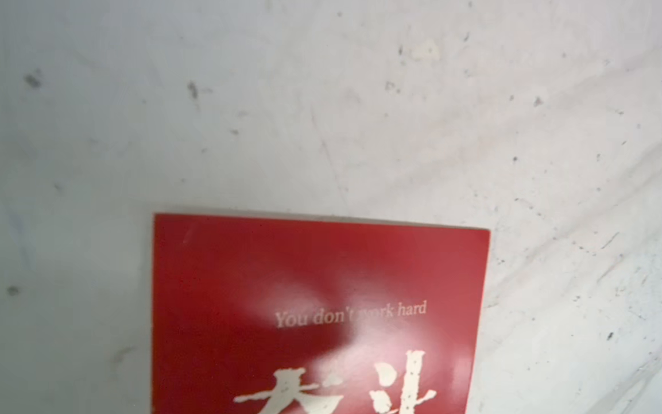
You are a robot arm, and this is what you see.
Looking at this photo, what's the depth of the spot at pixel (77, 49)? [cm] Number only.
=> 8.3
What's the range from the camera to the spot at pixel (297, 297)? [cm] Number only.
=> 10.6
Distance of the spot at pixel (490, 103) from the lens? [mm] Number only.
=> 115
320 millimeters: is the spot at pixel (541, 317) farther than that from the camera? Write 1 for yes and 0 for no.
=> 0
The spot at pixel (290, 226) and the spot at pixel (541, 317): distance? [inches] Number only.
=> 4.6
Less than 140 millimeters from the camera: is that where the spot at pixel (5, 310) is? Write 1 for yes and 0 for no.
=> 1
